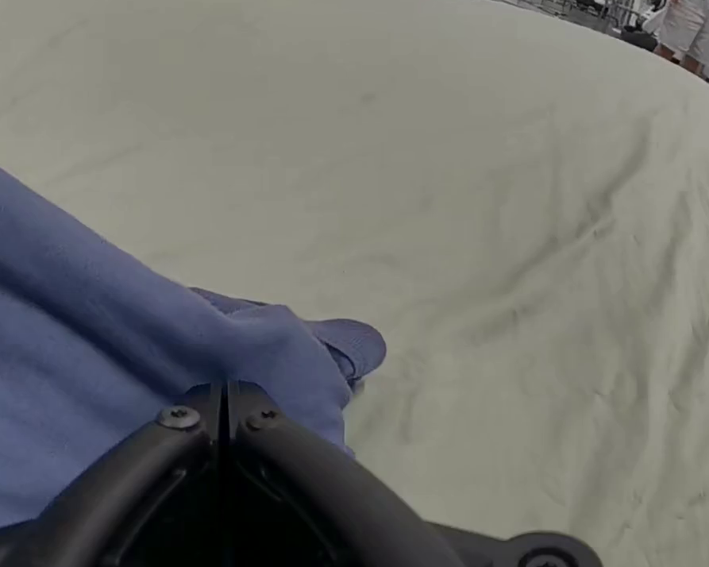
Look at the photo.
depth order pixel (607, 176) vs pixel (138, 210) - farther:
pixel (607, 176)
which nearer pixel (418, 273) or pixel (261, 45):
pixel (418, 273)
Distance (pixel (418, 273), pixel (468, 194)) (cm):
7
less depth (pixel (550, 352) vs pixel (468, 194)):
pixel (550, 352)
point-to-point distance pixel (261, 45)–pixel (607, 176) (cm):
31
